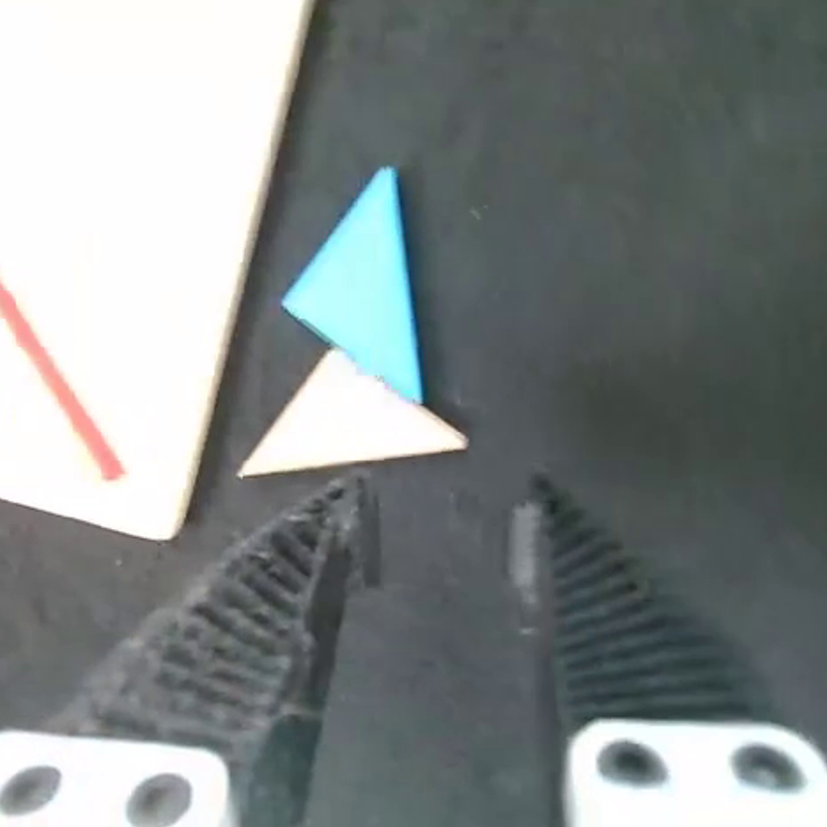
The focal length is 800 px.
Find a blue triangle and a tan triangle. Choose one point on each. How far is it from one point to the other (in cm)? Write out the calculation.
Blue triangle: at (360, 289), depth ≈ 16.4 cm
Tan triangle: at (353, 425), depth ≈ 17.0 cm
Offset in the image plane ≈ 2.8 cm
Depth offset = 17.0 - 16.4 = 0.6 cm
Straight-line distance = √(offset in the image plane² + depth offset²) = √(2.8² + 0.6²) = 2.9 cm
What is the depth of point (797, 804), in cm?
7.3
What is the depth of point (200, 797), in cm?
7.2
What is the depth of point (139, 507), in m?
0.18
